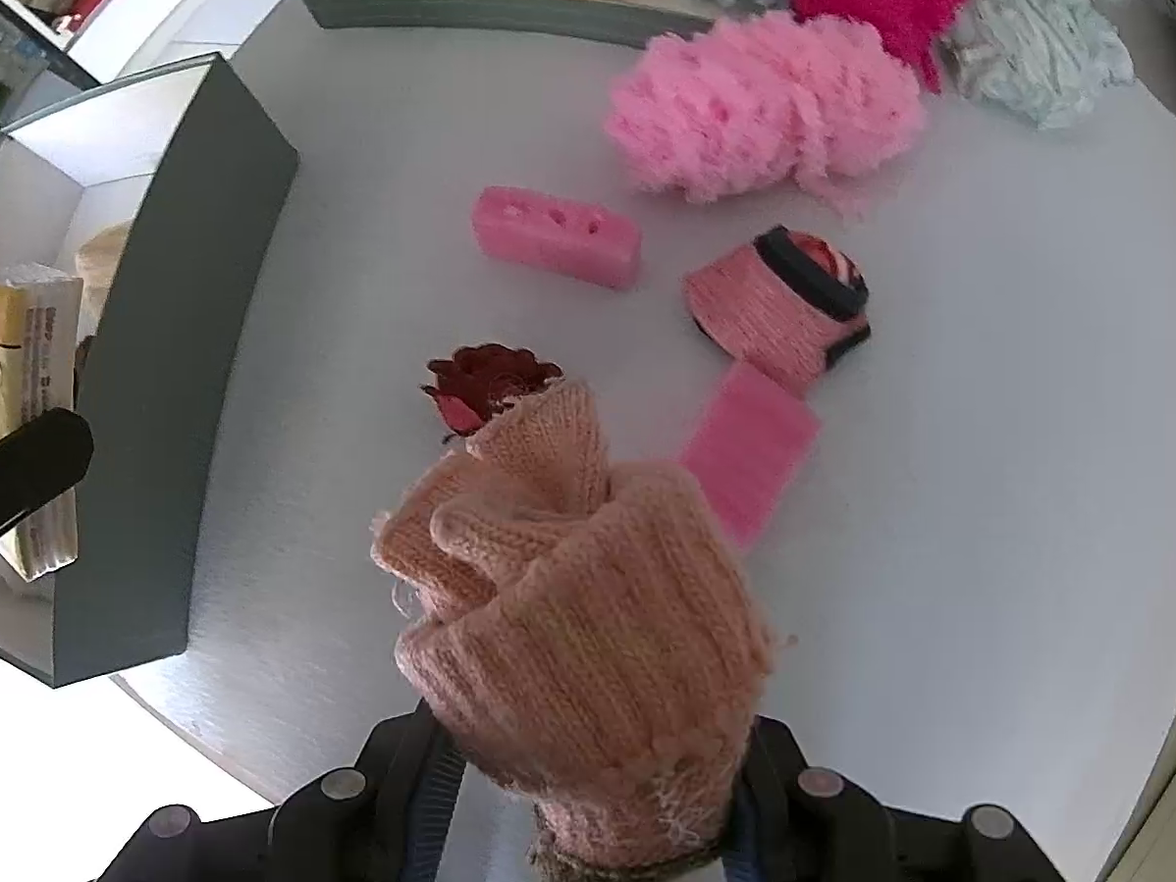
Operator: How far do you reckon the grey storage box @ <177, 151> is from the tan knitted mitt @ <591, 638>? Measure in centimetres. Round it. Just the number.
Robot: 24
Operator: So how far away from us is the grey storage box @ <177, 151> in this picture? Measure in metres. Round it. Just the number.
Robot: 0.16
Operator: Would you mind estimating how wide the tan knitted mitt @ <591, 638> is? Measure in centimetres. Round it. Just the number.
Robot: 5
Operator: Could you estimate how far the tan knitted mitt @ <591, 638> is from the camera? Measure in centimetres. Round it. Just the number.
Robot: 7
